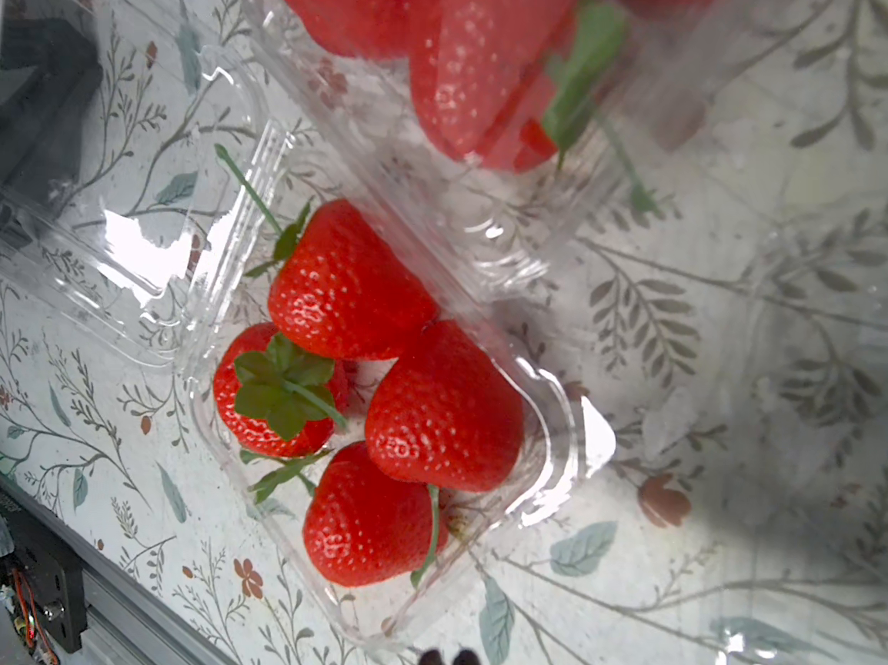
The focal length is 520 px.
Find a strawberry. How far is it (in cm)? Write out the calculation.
Location: (445, 418)
Edges: (390, 371), (507, 476)
Size in pixels = sqrt((507 - 390)^2 + (476 - 371)^2) = 157 px
True size: about 3.8 cm
Depth = focal length * true size / size in pixels = 520 * 3.8 / 157 = 12.6 cm
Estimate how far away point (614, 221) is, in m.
0.121
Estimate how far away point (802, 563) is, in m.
0.114
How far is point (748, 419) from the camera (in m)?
0.114
